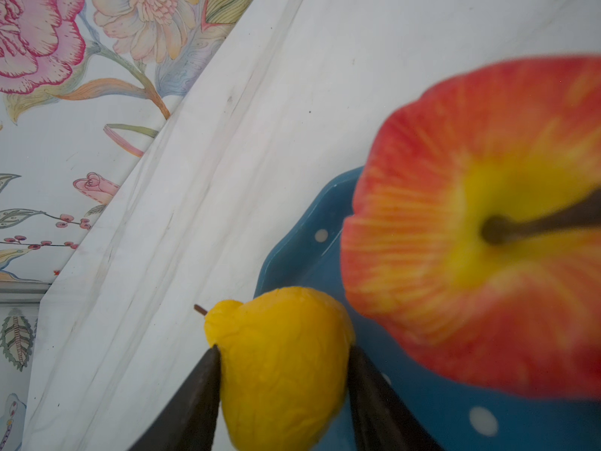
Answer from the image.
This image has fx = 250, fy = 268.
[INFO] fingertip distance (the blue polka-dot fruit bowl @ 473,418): 6.4 cm
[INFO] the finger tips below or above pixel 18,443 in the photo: above
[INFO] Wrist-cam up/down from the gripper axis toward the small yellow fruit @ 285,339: up
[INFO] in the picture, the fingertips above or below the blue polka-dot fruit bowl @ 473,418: above
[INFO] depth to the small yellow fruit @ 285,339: 7.7 cm
